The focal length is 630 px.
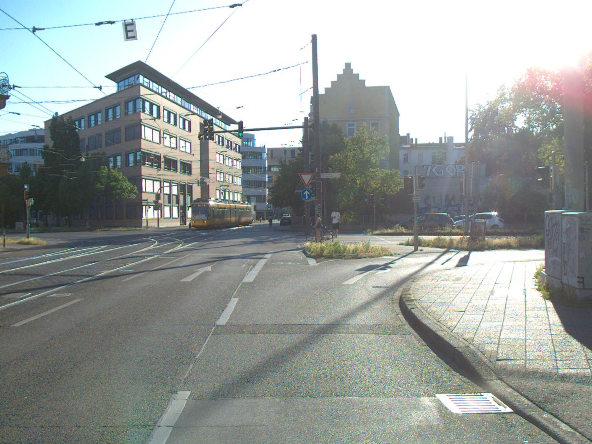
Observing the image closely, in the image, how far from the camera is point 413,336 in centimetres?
810

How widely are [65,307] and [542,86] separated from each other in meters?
77.7

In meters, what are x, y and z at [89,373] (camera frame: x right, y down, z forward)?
(-2.05, 1.44, 6.37)

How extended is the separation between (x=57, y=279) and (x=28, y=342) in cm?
842

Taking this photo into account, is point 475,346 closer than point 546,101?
Yes

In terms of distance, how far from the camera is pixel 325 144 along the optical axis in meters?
64.1

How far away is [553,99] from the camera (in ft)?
250

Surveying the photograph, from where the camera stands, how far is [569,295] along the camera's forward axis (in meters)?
9.64

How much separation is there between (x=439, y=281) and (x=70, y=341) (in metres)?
8.58

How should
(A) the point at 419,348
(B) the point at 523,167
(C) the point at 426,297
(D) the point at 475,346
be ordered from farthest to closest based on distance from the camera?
(B) the point at 523,167
(C) the point at 426,297
(A) the point at 419,348
(D) the point at 475,346

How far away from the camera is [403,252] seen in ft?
82.2

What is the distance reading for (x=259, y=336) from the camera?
8.12 meters

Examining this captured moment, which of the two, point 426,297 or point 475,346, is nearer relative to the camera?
point 475,346

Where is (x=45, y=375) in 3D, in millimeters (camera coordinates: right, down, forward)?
(-2428, 1426, 6224)

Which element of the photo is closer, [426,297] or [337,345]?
[337,345]

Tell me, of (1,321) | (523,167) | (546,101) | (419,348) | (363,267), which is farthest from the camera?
(546,101)

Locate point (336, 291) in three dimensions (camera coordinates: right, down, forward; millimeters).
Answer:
(842, 1375, 13065)

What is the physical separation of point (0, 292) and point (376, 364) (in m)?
9.60

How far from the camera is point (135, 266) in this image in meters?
19.8

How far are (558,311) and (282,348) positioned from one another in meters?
4.23

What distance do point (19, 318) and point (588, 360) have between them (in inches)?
317

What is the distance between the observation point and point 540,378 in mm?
5745

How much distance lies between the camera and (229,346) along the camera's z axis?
296 inches
